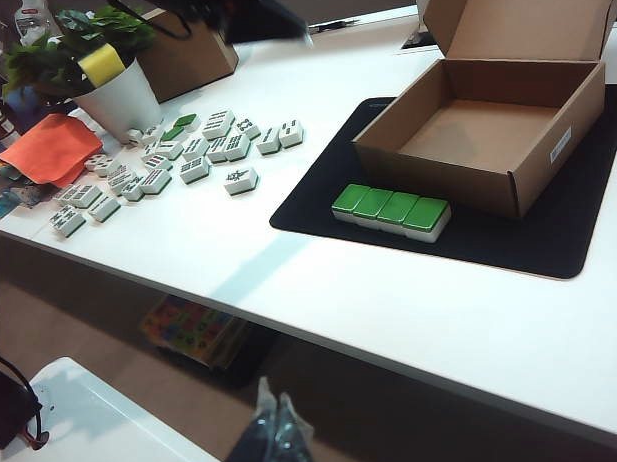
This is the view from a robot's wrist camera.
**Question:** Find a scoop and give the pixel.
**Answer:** not found

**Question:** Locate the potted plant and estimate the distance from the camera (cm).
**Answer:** (x=114, y=94), 93 cm

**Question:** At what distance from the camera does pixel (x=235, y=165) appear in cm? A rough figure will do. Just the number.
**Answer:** 75

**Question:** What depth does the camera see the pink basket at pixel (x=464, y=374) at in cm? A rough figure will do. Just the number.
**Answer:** no pink basket in this image

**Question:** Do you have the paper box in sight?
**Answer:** yes

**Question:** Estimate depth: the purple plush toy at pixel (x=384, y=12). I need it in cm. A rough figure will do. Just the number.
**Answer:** not in frame

